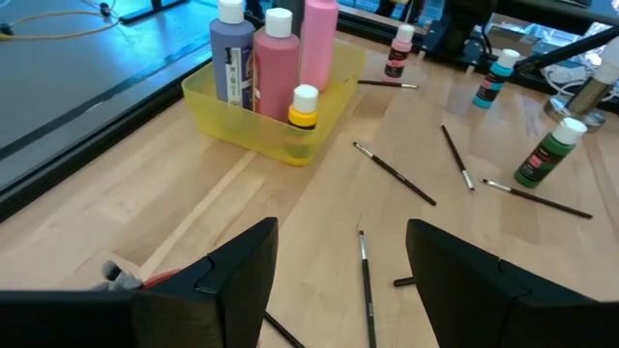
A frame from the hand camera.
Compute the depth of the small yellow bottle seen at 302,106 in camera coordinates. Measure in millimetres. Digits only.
349
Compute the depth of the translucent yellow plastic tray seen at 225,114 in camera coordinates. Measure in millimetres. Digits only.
380
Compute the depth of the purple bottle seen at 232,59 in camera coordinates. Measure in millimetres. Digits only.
358
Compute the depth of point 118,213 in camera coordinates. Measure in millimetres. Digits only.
325
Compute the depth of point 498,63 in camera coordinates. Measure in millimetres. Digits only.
524
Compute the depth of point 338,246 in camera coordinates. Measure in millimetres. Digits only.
331
